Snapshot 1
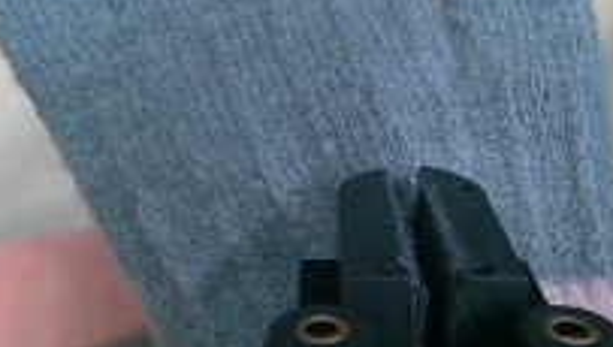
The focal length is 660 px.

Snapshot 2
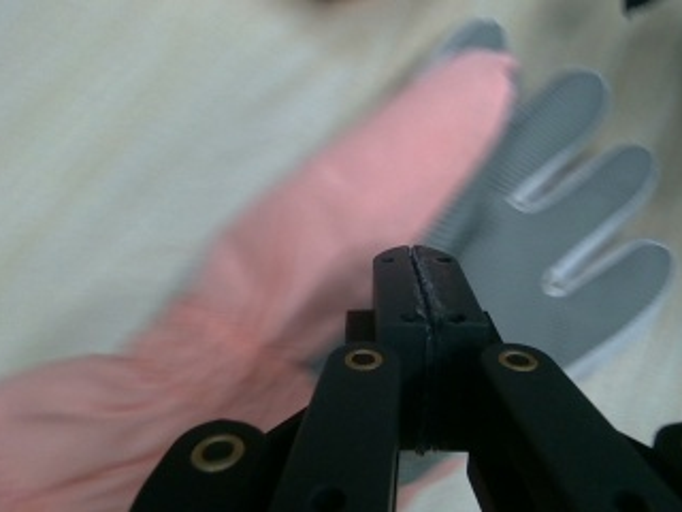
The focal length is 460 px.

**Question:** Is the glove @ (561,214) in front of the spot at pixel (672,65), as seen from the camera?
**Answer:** Yes

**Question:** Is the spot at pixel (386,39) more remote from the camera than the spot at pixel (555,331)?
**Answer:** Yes

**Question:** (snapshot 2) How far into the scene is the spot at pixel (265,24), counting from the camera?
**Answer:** 18.8 cm

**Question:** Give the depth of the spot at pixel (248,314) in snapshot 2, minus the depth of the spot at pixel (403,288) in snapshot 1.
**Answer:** 6.7 cm

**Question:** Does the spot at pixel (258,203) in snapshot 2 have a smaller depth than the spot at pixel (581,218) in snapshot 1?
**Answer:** No

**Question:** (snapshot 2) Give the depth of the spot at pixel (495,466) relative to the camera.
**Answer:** 6.9 cm

